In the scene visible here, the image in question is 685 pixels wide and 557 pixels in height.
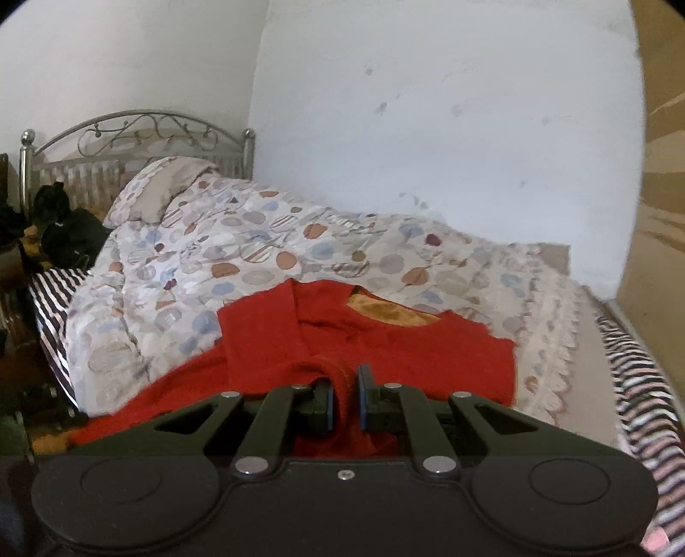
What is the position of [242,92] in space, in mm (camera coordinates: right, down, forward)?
(-713, -1392, 1788)

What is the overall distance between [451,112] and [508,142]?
0.32 metres

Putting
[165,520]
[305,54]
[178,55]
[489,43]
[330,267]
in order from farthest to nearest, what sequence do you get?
[305,54], [178,55], [489,43], [330,267], [165,520]

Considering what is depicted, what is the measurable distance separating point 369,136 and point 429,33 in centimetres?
71.1

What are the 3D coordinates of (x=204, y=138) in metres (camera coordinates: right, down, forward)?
(-0.873, -0.963, 1.656)

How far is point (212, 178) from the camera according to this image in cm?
110.9

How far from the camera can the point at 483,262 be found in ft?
2.46

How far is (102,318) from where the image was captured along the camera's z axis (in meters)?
0.51

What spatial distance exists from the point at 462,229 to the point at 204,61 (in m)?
1.83

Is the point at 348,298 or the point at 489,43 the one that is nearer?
the point at 348,298

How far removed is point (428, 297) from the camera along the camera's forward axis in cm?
62.2

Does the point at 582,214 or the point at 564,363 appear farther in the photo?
the point at 582,214

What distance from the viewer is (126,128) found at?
118.8 centimetres

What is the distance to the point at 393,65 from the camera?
4.575 feet

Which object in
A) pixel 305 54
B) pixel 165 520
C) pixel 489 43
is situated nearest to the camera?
pixel 165 520

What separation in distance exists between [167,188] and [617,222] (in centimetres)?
192.6

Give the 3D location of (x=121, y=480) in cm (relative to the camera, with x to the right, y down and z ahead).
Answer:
(-4.3, 3.5, 4.2)

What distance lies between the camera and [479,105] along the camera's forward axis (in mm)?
1268

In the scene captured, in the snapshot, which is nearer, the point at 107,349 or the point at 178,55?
the point at 107,349

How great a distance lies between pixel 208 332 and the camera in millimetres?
489

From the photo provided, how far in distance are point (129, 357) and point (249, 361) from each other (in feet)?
0.70

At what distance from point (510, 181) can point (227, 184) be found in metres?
1.26

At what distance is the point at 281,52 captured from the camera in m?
1.67
